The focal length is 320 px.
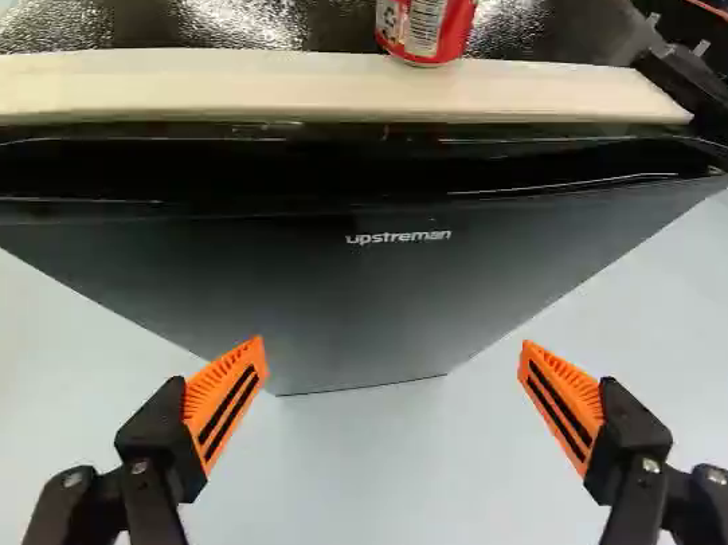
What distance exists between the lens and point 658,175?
19.0 centimetres

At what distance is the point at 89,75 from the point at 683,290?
1543mm

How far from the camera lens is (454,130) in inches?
7.27

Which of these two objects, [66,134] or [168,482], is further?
[66,134]

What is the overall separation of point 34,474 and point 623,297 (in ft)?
5.525

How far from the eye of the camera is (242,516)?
0.729 metres

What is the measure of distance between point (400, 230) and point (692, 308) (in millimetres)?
1372

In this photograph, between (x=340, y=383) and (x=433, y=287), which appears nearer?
(x=433, y=287)

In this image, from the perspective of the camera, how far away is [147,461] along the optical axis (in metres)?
0.111

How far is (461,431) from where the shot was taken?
0.814 metres

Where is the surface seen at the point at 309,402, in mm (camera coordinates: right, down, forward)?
(-138, 336, 845)

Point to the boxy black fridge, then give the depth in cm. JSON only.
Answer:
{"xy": [357, 294], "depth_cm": 29.4}

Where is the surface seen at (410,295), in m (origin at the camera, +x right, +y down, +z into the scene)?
(0.046, 0.023, 0.309)

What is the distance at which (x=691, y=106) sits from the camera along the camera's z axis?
191 mm

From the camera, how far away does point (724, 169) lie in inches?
7.27

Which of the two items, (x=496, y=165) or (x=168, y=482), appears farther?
(x=496, y=165)

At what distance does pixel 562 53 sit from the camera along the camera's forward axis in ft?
0.711

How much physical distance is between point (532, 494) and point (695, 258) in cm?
109.2
